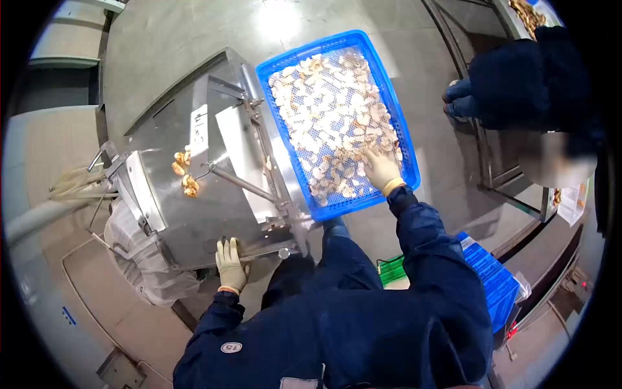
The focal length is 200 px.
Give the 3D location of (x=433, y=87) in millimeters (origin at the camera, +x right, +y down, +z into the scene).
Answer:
(883, -691, 1033)

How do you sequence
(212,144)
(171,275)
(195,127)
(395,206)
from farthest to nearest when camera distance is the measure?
(171,275)
(212,144)
(395,206)
(195,127)

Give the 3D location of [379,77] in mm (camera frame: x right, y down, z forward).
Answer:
(248, -369, 559)

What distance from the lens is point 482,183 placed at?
1.089 meters

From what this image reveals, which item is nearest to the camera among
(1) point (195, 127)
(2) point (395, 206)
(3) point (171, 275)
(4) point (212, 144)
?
(1) point (195, 127)

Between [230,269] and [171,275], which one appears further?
[171,275]

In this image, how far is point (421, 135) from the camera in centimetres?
112.6

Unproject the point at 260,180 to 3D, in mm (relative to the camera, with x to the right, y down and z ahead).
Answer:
(-111, -18, 486)

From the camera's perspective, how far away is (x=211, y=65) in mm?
427

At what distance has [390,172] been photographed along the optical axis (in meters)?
0.491

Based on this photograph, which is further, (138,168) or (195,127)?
(138,168)

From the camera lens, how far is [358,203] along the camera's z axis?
27.33 inches

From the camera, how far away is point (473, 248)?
36.69 inches

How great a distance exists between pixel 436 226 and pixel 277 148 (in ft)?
1.457

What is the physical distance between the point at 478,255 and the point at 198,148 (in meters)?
1.482

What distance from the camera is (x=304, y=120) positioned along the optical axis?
67.8cm

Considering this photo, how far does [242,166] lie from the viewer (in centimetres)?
48.7

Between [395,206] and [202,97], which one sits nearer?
[202,97]

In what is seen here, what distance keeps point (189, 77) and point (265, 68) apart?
271 millimetres

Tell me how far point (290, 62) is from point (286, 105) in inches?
6.42

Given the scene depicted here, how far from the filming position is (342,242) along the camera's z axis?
0.739 metres

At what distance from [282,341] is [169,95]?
670mm

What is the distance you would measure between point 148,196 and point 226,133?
0.413 metres
